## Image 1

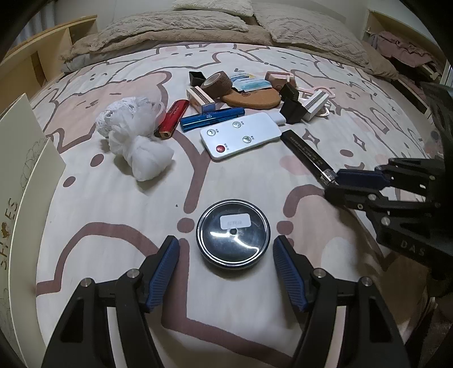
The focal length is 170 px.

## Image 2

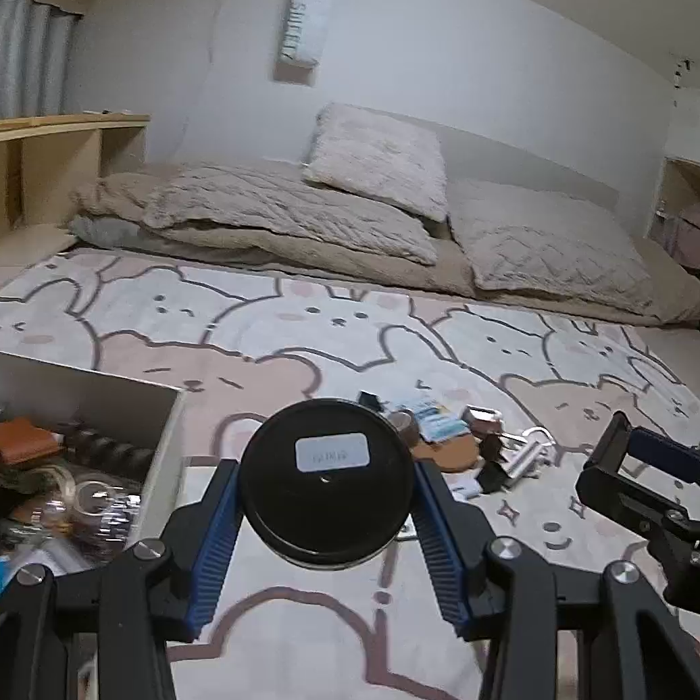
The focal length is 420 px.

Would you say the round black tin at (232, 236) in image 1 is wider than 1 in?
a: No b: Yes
b
